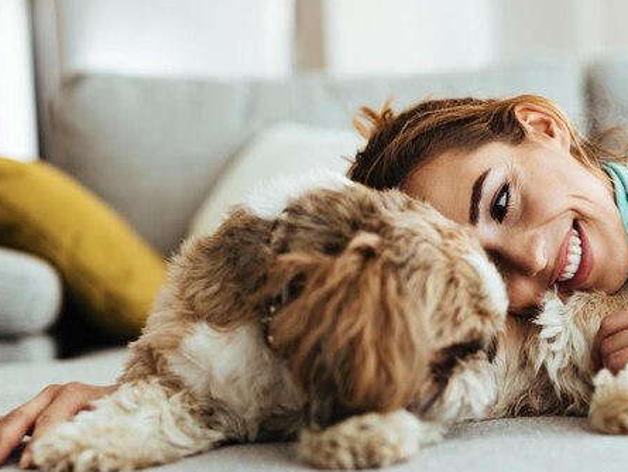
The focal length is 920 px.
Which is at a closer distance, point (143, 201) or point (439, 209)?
point (439, 209)

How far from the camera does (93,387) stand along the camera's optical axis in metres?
1.55

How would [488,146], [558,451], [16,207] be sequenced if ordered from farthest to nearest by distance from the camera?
[16,207], [488,146], [558,451]

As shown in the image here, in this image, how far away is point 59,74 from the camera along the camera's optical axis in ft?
22.6

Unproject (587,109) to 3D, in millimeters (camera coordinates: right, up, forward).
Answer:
(964, 445, 3209)

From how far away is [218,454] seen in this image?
4.53 ft

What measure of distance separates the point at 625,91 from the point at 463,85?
21.9 inches

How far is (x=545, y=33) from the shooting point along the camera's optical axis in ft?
17.2

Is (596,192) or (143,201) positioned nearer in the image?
(596,192)

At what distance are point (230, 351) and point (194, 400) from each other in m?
0.14

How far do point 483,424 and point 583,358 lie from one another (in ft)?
0.72

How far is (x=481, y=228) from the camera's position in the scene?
1582 millimetres

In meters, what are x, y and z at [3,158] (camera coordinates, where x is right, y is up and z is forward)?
(-1.04, 0.26, 3.14)

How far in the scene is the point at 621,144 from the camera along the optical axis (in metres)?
2.32

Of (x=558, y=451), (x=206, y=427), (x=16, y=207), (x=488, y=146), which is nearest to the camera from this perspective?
(x=558, y=451)

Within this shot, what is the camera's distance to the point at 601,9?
480 centimetres

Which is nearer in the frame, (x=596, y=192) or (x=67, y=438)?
(x=67, y=438)

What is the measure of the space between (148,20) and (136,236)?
3957 millimetres

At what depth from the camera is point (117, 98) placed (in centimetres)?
351

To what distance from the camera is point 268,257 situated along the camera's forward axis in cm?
133

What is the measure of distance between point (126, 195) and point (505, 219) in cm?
206

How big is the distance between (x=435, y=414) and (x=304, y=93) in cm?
229

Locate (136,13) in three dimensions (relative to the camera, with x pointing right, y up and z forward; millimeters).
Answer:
(-1294, 1620, 6784)
